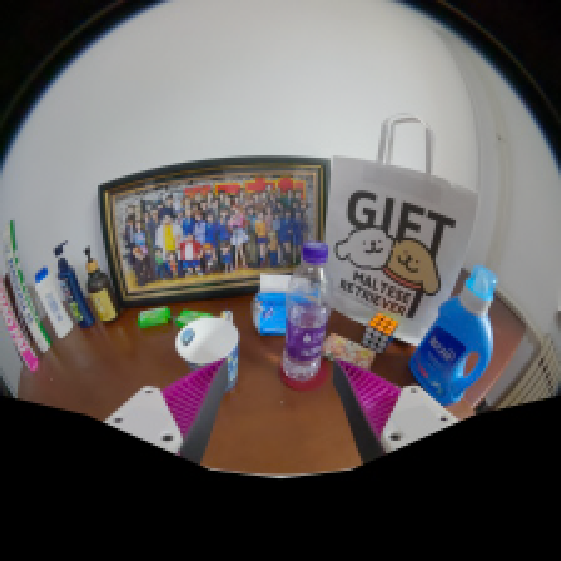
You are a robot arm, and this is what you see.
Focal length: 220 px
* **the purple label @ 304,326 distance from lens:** 27.6 centimeters
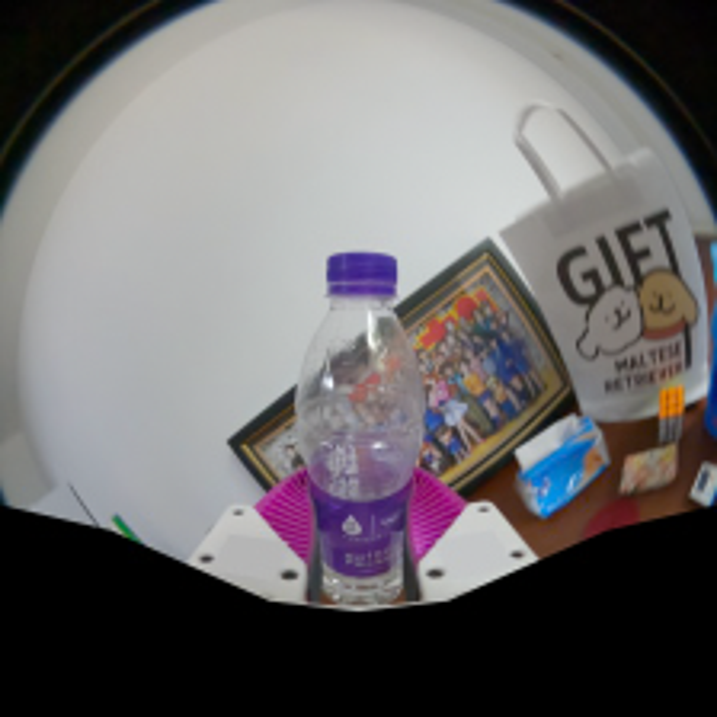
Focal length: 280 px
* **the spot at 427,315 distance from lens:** 45.4 centimeters
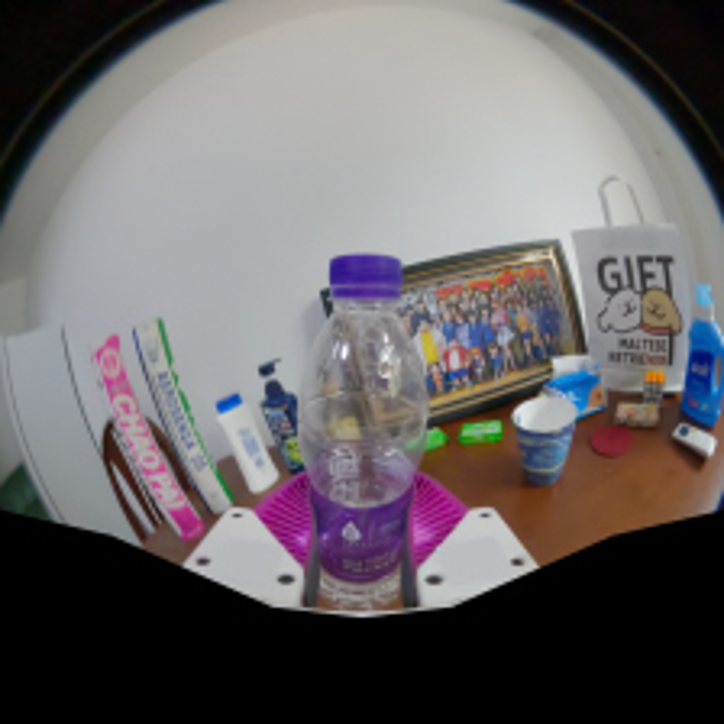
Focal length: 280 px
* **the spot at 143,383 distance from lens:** 68.4 centimeters
